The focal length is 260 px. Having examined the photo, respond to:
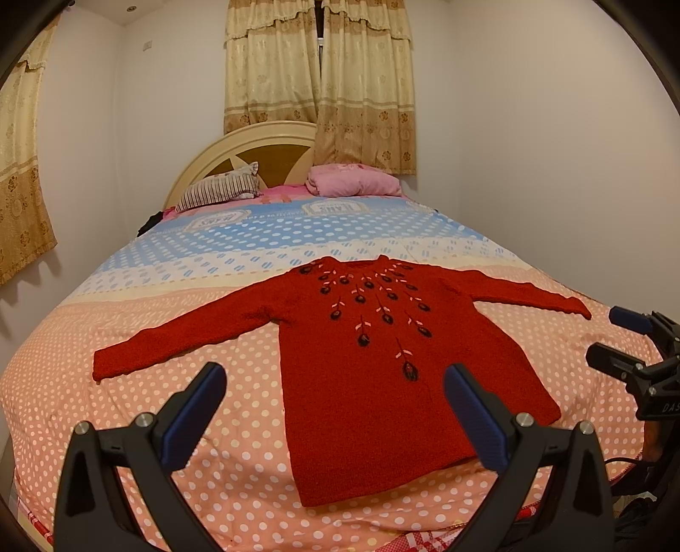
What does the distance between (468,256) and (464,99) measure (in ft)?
6.091

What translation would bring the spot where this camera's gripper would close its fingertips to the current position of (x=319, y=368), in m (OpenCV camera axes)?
(-0.018, 0.074, 0.215)

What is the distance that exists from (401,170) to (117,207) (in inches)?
100.18

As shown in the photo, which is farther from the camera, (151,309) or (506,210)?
(506,210)

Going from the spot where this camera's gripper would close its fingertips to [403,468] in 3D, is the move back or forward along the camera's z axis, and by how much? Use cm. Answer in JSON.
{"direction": "forward", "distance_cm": 8.7}

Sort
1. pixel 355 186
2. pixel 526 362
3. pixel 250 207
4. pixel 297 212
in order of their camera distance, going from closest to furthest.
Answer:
pixel 526 362 < pixel 297 212 < pixel 250 207 < pixel 355 186

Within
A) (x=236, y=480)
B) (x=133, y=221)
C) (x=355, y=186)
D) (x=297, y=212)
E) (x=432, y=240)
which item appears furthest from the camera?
(x=133, y=221)

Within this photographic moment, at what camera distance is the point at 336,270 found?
23.98 inches

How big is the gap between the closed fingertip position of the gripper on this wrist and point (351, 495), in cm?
18.6

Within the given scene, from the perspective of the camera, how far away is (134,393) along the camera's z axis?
28.6cm

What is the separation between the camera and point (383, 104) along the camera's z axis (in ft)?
5.460

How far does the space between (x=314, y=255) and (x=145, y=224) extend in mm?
1774

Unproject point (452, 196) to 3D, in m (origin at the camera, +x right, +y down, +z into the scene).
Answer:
(1.130, -0.870, 2.158)

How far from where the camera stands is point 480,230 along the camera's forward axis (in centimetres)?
196.0

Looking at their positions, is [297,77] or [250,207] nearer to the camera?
[250,207]

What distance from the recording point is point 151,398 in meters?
0.284

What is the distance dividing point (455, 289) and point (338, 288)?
0.245 metres

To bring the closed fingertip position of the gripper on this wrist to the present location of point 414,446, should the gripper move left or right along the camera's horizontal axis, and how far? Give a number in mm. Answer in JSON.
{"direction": "right", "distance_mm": 92}

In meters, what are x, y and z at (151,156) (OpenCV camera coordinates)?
(-1.540, -1.129, 1.599)

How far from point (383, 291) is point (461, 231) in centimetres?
62.4

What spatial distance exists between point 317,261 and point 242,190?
127.7 centimetres

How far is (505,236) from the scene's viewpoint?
164.0 cm

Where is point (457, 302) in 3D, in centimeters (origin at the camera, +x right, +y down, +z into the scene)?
(24.0, 2.6, 46.0)

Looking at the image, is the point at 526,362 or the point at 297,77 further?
the point at 297,77

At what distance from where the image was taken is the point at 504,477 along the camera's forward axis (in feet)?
0.138

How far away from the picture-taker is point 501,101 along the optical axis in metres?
1.180

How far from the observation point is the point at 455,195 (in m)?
2.154
